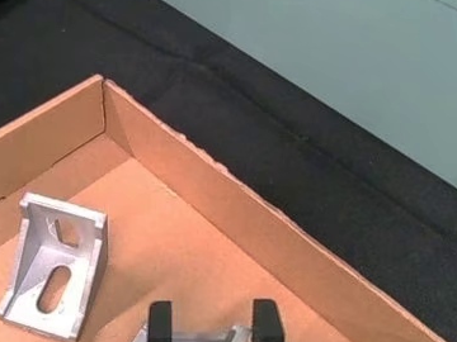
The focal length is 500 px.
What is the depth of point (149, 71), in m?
0.316
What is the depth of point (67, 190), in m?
0.254
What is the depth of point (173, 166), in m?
0.249
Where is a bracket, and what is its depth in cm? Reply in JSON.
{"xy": [42, 251], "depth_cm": 22.2}
